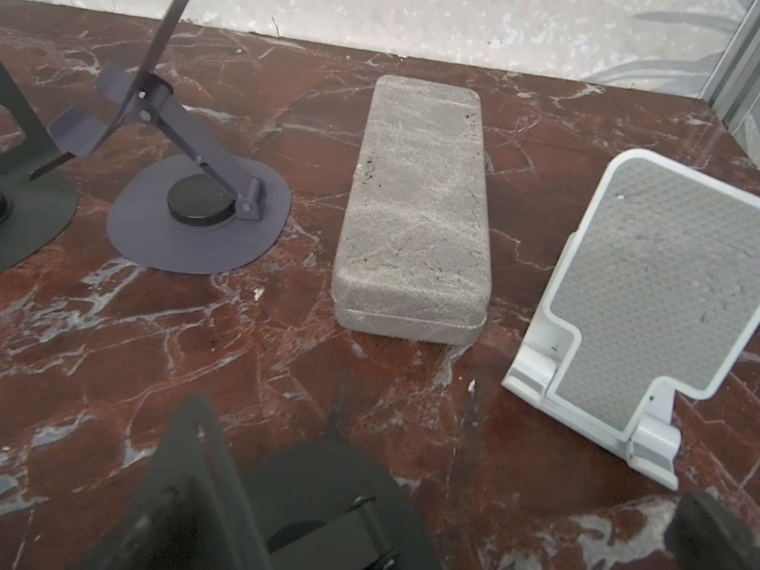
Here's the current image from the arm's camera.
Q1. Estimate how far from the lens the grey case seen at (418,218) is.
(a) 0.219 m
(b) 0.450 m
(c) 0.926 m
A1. a

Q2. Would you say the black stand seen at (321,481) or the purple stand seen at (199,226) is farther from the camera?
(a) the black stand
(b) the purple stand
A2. b

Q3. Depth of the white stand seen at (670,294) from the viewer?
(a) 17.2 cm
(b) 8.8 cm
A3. a

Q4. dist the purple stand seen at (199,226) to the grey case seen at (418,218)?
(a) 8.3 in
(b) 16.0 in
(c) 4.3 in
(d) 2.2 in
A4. c

